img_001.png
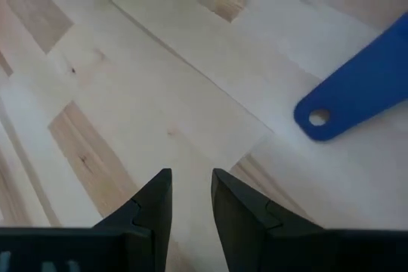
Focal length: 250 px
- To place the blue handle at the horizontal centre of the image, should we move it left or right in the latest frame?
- left
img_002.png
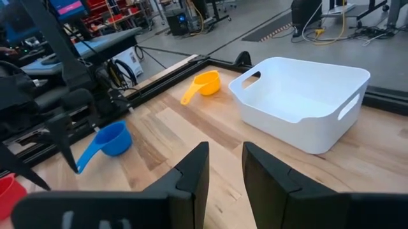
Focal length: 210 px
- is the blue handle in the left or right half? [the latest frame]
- left
